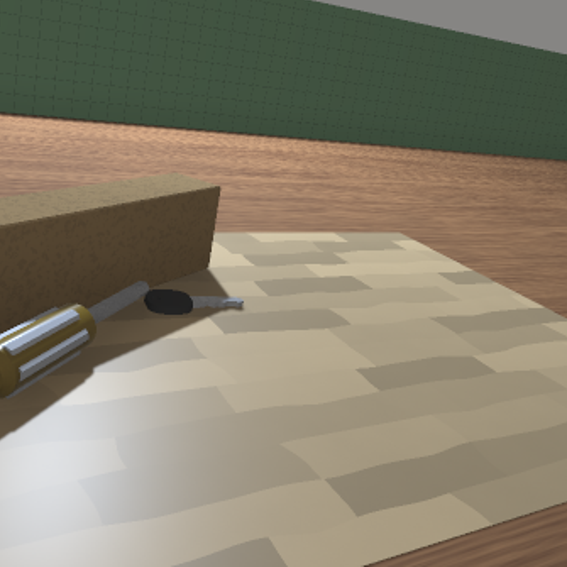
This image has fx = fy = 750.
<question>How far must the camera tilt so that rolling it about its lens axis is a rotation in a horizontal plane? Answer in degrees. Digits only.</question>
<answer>70</answer>
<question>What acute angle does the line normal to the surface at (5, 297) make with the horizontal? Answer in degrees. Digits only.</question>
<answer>0</answer>
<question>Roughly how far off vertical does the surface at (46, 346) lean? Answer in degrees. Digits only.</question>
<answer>37</answer>
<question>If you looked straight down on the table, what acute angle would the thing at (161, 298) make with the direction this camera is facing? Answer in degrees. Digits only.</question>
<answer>65</answer>
